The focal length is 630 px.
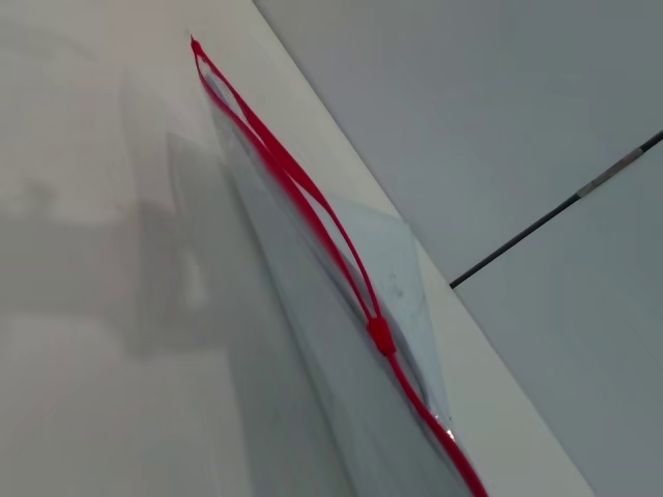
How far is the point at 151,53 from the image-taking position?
1.361 ft

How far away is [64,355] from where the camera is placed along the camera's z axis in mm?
275

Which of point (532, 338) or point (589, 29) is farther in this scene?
point (532, 338)

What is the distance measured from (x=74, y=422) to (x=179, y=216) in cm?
12.9

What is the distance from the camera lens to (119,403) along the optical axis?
277 mm

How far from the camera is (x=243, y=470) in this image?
0.292 metres

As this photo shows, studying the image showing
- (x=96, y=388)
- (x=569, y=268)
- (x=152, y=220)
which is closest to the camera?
(x=96, y=388)

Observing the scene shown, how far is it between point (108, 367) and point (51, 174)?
0.352ft

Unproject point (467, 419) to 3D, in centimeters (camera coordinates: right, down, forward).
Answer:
(8.1, 10.6, 39.3)

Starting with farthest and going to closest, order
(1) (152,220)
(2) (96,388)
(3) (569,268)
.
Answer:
(3) (569,268)
(1) (152,220)
(2) (96,388)

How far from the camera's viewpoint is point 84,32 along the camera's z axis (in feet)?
1.279

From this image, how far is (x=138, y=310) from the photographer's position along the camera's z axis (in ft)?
1.005

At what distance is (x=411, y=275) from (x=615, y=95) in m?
0.171

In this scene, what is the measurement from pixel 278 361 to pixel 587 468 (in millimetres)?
233

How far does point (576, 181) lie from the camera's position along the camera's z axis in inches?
15.17

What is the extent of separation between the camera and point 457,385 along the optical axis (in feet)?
1.329

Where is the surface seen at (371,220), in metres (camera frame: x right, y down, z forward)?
(0.024, -0.022, 0.451)

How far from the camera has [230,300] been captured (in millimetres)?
340

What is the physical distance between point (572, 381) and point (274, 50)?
0.331m

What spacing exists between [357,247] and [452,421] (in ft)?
0.416

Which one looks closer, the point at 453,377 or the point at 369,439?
the point at 369,439

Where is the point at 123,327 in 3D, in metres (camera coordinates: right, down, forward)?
(-0.101, 0.037, 0.297)

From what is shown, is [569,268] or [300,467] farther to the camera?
[569,268]
